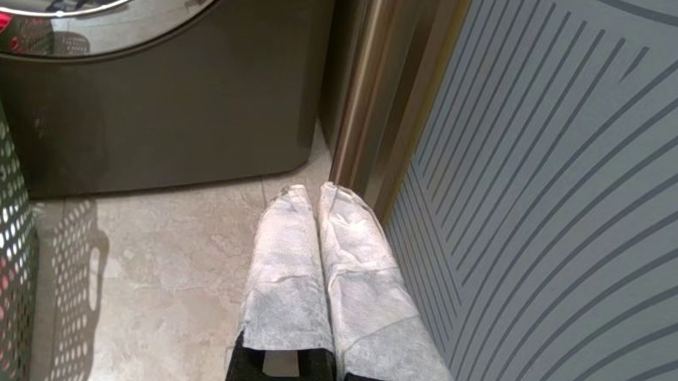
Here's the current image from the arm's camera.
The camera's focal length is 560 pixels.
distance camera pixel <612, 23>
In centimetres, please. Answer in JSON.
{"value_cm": 23.0}
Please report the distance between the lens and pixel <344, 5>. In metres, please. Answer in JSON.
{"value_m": 0.775}
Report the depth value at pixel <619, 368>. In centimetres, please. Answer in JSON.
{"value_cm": 24.0}
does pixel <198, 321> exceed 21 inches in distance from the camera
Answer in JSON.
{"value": true}
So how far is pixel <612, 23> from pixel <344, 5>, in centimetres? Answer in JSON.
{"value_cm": 58.6}
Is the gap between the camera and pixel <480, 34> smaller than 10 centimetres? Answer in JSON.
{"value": false}
